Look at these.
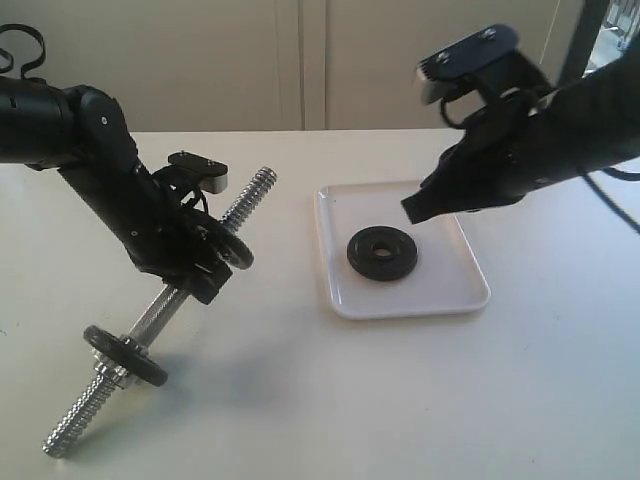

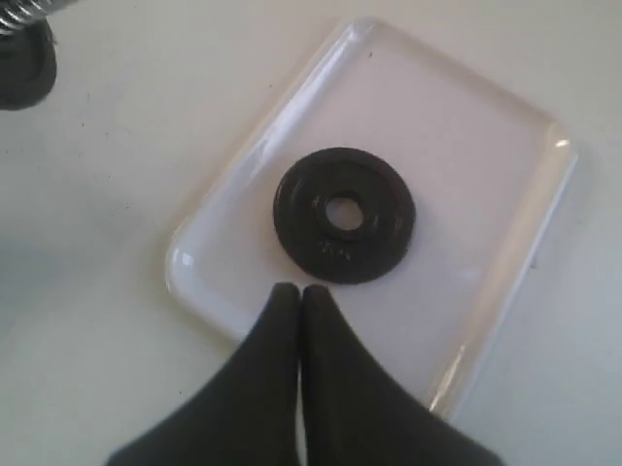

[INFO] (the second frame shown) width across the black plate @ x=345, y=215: 0.091 m
